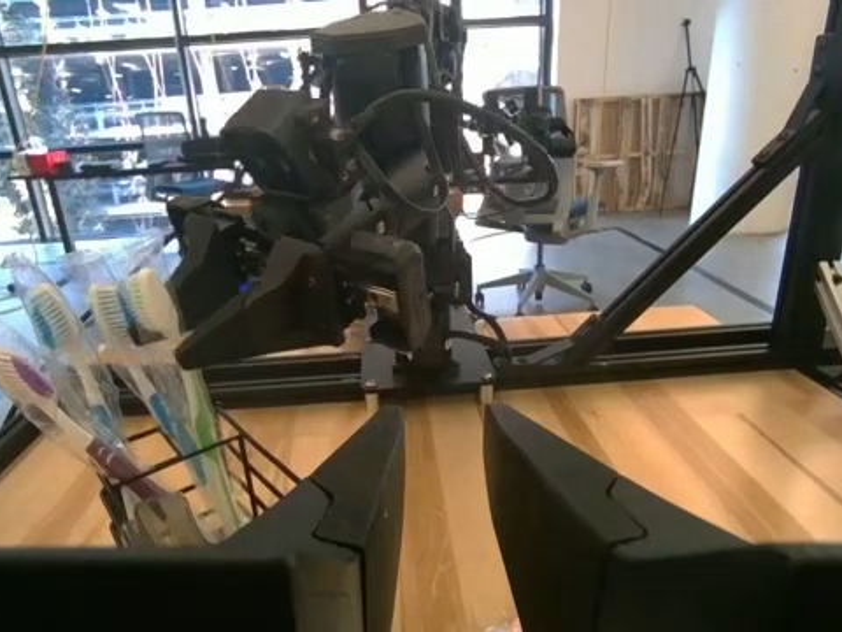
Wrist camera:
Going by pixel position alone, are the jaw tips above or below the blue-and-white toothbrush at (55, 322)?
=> In the image, the jaw tips are below the blue-and-white toothbrush at (55, 322).
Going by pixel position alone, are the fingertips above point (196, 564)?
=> Yes.
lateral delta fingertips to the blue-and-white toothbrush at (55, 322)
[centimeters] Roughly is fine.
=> Should be 17 cm to the left.
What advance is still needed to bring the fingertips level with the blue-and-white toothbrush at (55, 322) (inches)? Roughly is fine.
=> That'd be 6 in.
